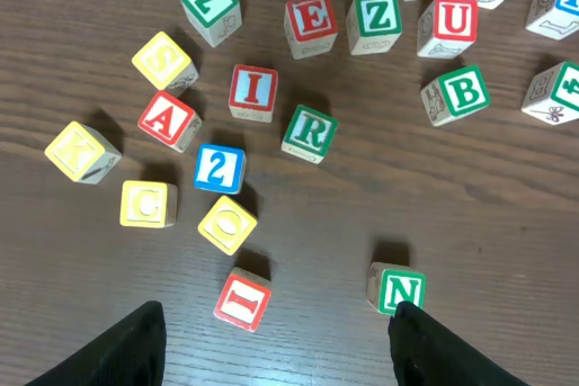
Query: How deep is the yellow block seen at (229, 223) relative to the fingertips, in the gripper's pointing direction? [centimetres] No need to be exact. Say it as you would aloud.
Result: Fourteen centimetres.
Query: How much farther forward along the tool axis is the cube seen at (561, 96) than the fingertips? [centimetres] No need to be exact. Say it as you would aloud.
Result: Eighteen centimetres.
Query: Identify whether the end effector should move up or down in the wrist image to point at the cube seen at (561, 96).
Result: Up.
Query: Is the cube seen at (561, 96) leftwards compared to the claw? Yes or no?
Result: No.
Query: Would you say the yellow block seen at (229, 223) is left or right of the gripper?
Result: Left.
